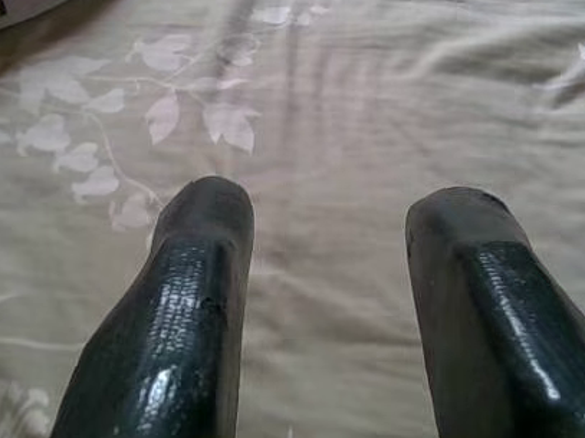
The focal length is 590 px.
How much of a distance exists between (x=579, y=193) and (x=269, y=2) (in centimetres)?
24.0

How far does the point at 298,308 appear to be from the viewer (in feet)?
1.004

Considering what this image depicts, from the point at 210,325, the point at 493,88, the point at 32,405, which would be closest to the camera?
the point at 210,325

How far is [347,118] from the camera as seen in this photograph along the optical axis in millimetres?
359

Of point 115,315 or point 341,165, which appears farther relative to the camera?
point 341,165

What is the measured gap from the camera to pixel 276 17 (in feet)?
1.295

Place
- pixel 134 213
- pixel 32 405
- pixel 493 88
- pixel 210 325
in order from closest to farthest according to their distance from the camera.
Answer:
pixel 210 325
pixel 32 405
pixel 134 213
pixel 493 88

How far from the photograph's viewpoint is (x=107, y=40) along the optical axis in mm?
383

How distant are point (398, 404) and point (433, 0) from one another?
0.906 feet

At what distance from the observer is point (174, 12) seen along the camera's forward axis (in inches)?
15.50

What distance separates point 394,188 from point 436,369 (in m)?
0.256

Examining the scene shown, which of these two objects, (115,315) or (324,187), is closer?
(115,315)

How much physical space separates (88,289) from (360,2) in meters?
0.265

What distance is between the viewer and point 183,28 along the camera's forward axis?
1.271 ft

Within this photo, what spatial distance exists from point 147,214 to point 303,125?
0.109m

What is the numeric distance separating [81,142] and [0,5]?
0.355ft

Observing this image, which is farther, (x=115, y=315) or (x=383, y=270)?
(x=383, y=270)

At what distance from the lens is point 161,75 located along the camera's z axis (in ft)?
1.215

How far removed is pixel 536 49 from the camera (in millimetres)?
384

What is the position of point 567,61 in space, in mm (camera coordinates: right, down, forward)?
(183, -106, 380)

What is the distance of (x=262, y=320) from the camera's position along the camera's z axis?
0.992 feet

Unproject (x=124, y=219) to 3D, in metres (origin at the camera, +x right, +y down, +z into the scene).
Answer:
(-0.095, 0.000, 0.324)

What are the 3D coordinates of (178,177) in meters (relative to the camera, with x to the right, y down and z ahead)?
(-0.067, -0.025, 0.337)
